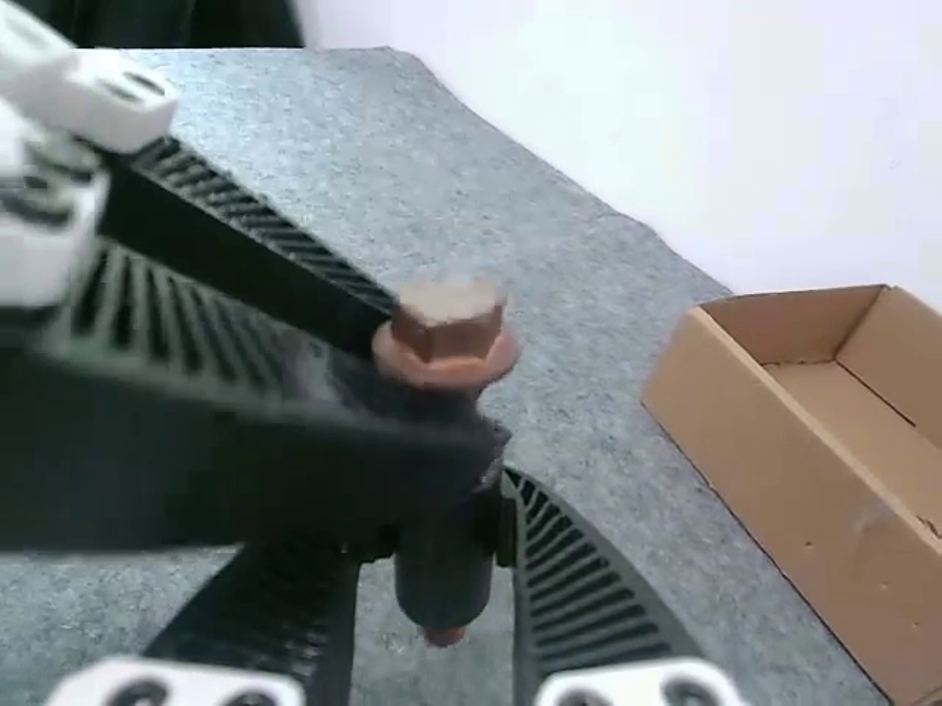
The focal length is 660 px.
1. How wide is the copper hex-head bolt seen at (446, 339) where the fingers would close on it?
A: 2.0 centimeters B: 0.9 centimeters
A
2. Please determine how far apart the cardboard box seen at (767, 430) and the copper hex-head bolt seen at (446, 339) are.
A: 25.5 centimeters B: 36.2 centimeters
A
3. Which of the cardboard box seen at (767, 430) and the copper hex-head bolt seen at (446, 339) is the camera farther from?
A: the copper hex-head bolt B: the cardboard box
B
